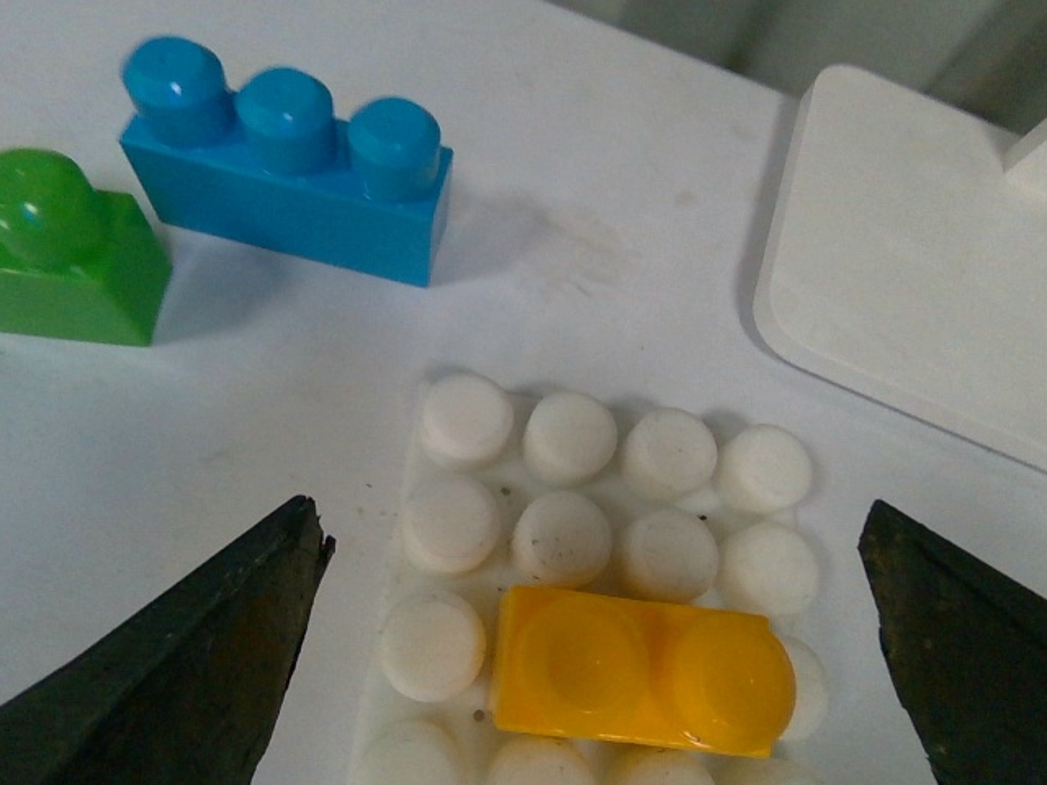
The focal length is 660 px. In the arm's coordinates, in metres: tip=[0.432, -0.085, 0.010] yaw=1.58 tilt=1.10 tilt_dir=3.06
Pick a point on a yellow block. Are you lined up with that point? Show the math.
Yellow block: at (591, 666)
Spot straight below the gripper: (515, 611)
Gap right in the picture: about 0.015 m
Gap up in the picture: about -0.013 m
Picture right, in the arm's axes = (cos(yaw), sin(yaw)) = (cos(1.58), sin(1.58)) = (-0.009, 1.000)
Picture up, in the arm's axes = (-sin(yaw), cos(yaw)) = (-1.000, -0.009)
Move = gap right * picture right + gap up * picture up = 0.015 * (-0.009, 1.000) + (-0.013) * (-1.000, -0.009) = (0.013, 0.015) m
Target = tip + move = (0.432, -0.085) + (0.013, 0.015) = (0.445, -0.070) m
Length of the move = sqrt(0.013^2 + 0.015^2) = 0.01985 m
Lined up (within 0.02 m)? 0.01985 < 0.02, so yes
